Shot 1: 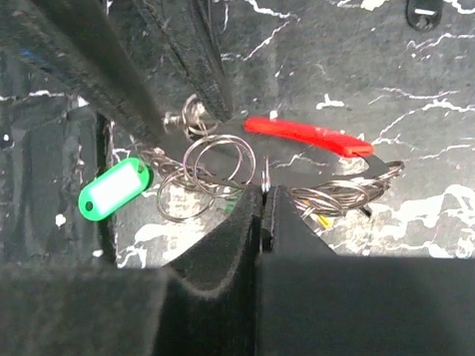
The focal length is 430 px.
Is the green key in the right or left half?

Left

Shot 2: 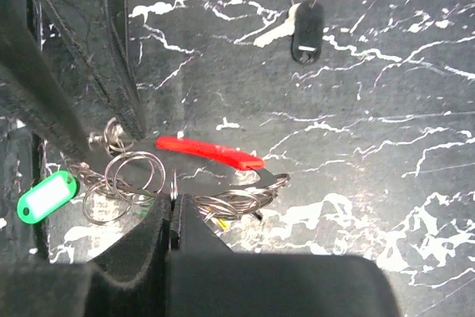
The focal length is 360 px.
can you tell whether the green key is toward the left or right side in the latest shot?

Left

